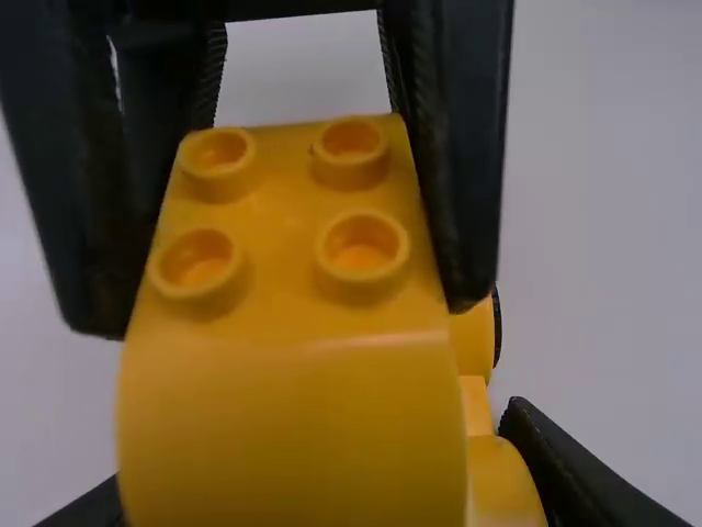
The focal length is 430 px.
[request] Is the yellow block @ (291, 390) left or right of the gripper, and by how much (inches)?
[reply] 0.3 left
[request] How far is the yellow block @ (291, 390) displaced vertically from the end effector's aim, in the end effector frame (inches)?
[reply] 1.7 up
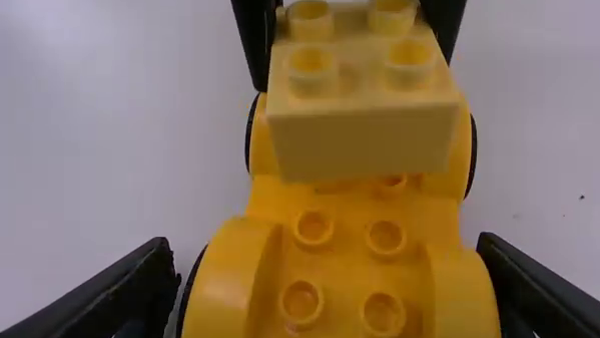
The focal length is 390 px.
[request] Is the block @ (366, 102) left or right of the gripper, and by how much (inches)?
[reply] 0.3 right
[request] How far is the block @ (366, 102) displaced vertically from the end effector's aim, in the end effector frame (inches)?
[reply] 1.8 up
